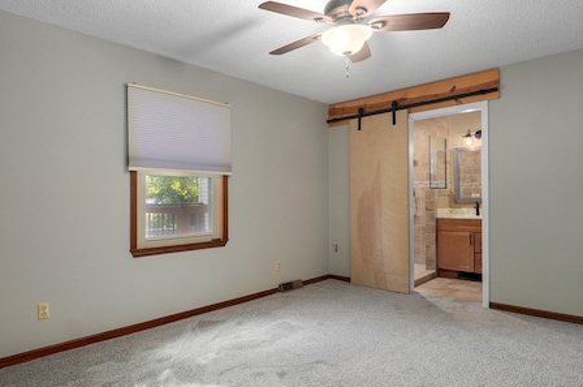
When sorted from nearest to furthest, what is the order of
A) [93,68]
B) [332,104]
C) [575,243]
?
[93,68] → [575,243] → [332,104]

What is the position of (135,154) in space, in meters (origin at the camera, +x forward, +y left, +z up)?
(3.24, 1.39, 0.35)

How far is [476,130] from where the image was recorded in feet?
20.3

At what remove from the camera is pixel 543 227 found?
154 inches

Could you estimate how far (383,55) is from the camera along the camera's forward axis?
3640 mm

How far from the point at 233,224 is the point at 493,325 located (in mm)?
2683

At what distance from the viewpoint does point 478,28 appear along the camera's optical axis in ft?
10.3

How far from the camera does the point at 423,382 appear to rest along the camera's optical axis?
249 cm

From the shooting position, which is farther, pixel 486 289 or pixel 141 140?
pixel 486 289

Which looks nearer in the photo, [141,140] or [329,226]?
[141,140]

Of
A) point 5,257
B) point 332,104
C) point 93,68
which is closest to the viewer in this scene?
point 5,257

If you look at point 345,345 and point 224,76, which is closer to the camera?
point 345,345

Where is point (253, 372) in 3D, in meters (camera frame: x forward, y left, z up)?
(2.55, 0.27, -1.20)

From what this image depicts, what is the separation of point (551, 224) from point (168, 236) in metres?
3.70

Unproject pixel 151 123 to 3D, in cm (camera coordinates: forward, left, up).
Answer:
(337, 130, 65)

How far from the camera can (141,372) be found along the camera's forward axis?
2484 mm

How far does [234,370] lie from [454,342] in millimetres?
1819

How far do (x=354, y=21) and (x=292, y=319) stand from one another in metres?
2.65

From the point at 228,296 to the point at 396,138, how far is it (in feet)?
9.20

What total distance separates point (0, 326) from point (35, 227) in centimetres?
71

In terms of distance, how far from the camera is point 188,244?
3.68m

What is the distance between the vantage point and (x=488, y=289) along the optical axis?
165 inches

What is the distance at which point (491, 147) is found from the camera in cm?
421
